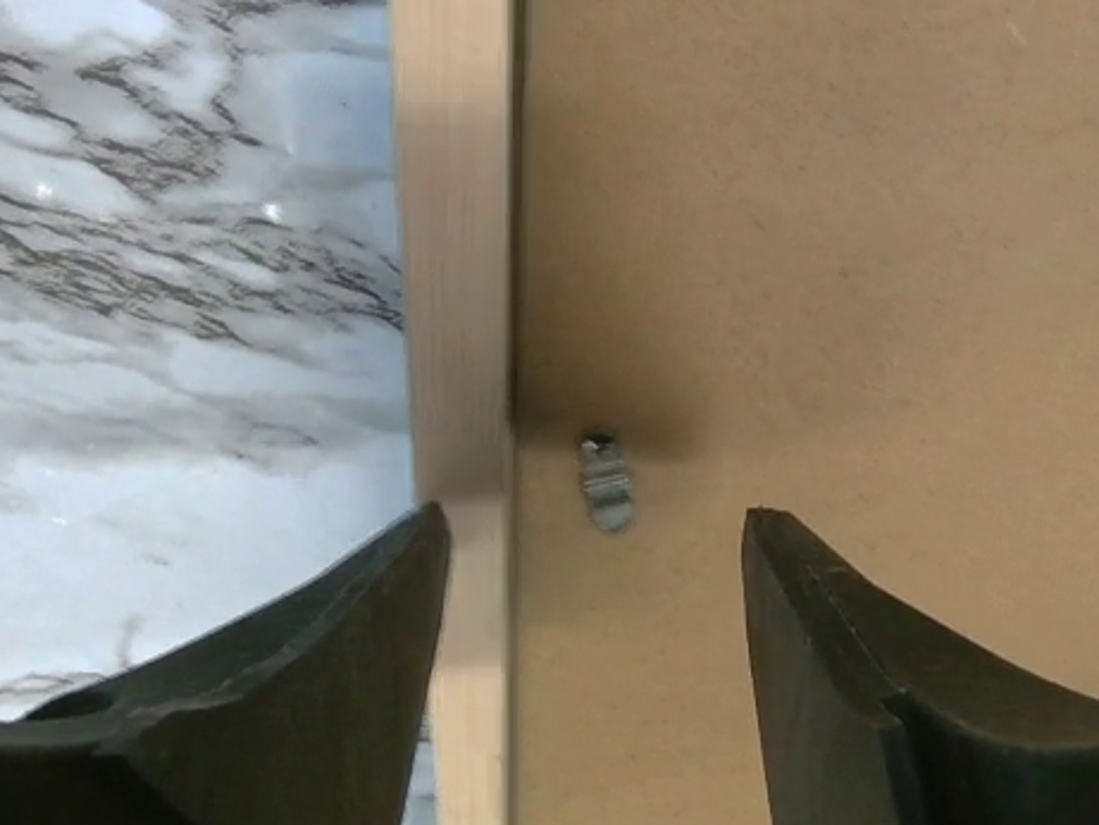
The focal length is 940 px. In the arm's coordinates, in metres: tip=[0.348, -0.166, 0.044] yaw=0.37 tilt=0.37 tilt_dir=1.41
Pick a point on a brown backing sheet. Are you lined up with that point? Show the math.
Brown backing sheet: at (849, 249)
Where the gripper would land: (582, 463)
Error right in the picture ≈ 0.045 m
Error up in the picture ≈ 0.037 m
Picture right, in the arm's axes = (cos(yaw), sin(yaw)) = (cos(0.37), sin(0.37)) = (0.932, 0.362)
Picture up, in the arm's axes = (-sin(yaw), cos(yaw)) = (-0.362, 0.932)
Move = error right × picture right + error up × picture up = 0.045 × (0.932, 0.362) + 0.037 × (-0.362, 0.932) = (0.029, 0.051) m
Target = tip + move = (0.348, -0.166) + (0.029, 0.051) = (0.377, -0.115) m
Length of the move = √(0.029² + 0.051²) = 0.059 m
Lined up (within 0.02 m)? 0.059 ≥ 0.02, so no
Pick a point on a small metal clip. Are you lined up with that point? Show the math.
Small metal clip: at (604, 470)
Where the gripper would land: (582, 463)
Error right in the picture ≈ 0.004 m
Error up in the picture ≈ -0.003 m
Picture right, in the arm's axes = (cos(yaw), sin(yaw)) = (cos(0.37), sin(0.37)) = (0.932, 0.362)
Picture up, in the arm's axes = (-sin(yaw), cos(yaw)) = (-0.362, 0.932)
Move = error right × picture right + error up × picture up = 0.004 × (0.932, 0.362) + (-0.003) × (-0.362, 0.932) = (0.005, -0.001) m
Target = tip + move = (0.348, -0.166) + (0.005, -0.001) = (0.353, -0.167) m
Length of the move = √(0.005² + (-0.001)²) = 0.005 m
Lined up (within 0.02 m)? 0.005 < 0.02, so yes
